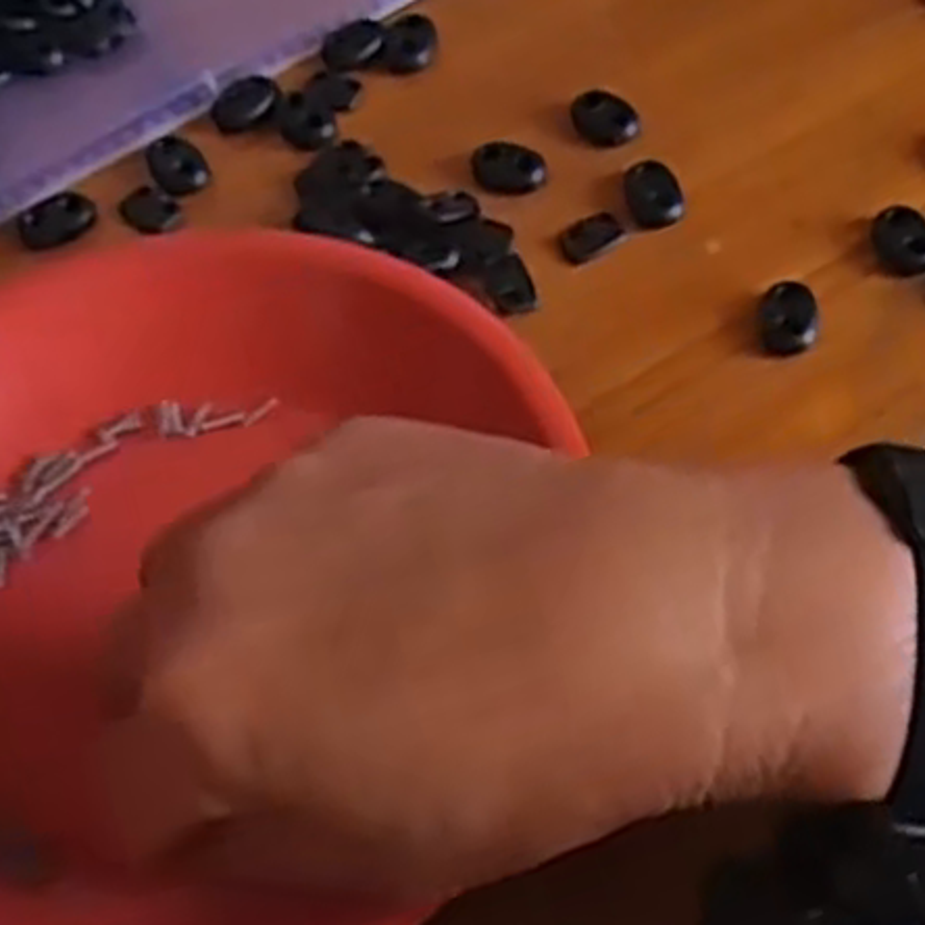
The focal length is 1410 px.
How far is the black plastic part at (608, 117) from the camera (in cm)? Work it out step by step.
Endpoints: (569, 117), (639, 117)
Physical span ≈ 2.0 cm
Apparent span = 639 - 569 = 70 px
Distance from the camera = focal length · physical span / apparent span = 1410 · 2.0 / 70 = 40.3 cm
